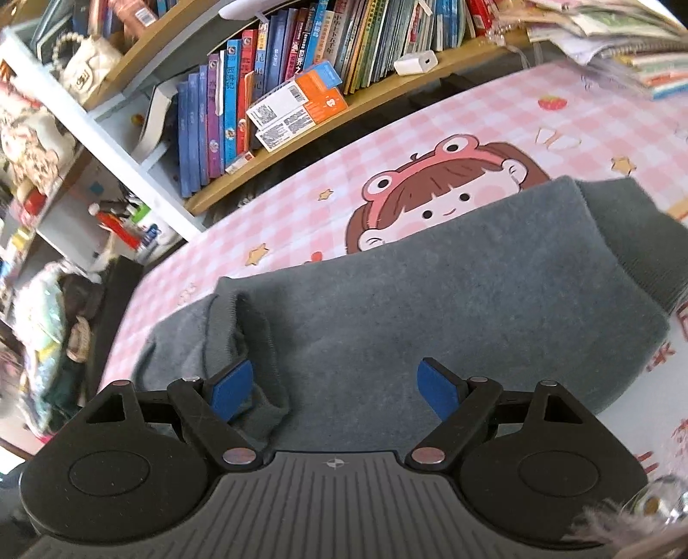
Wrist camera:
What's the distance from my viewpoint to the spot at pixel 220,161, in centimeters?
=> 53.6cm
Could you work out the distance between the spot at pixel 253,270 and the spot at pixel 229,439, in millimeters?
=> 321mm
